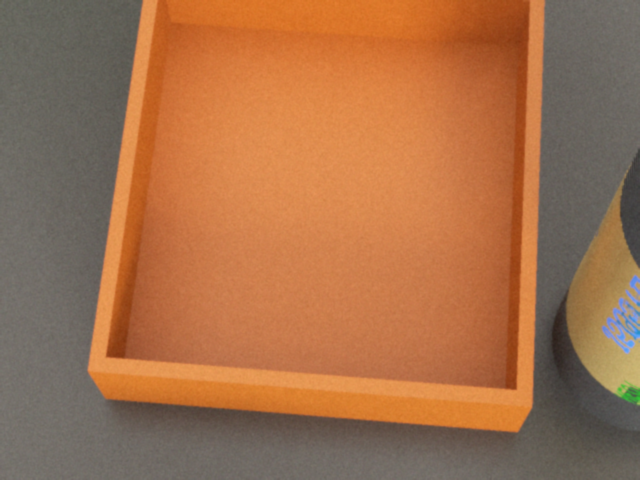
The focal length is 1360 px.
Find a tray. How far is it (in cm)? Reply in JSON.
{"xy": [328, 211], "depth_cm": 60.4}
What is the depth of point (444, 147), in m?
0.614
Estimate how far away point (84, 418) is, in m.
0.575
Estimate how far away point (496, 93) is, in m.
0.624
